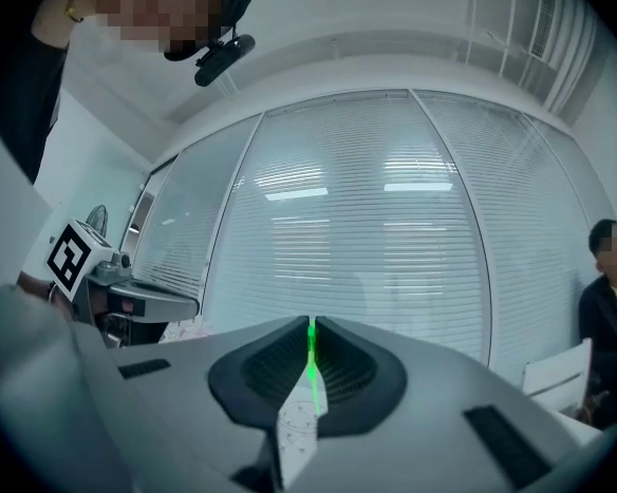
[request] distance from camera to point (221, 230)?
[reply] Approx. 70.5 cm
[request] Q: distance between point (318, 158) and point (232, 263)?
[reply] Approx. 61.2 cm
[request] How far does point (232, 263) lie from the point of view of this shot?
[reply] Approx. 64.2 cm
[request] Which of point (342, 105) and point (230, 236) is at the greater distance from the camera?
[reply] Point (342, 105)
[request] If you measured straight from point (230, 236) to point (221, 230) with a ruler, what would you get?
[reply] Approx. 7.1 cm
[request] Camera distance of point (339, 133)?
[reply] Approx. 71.1 cm
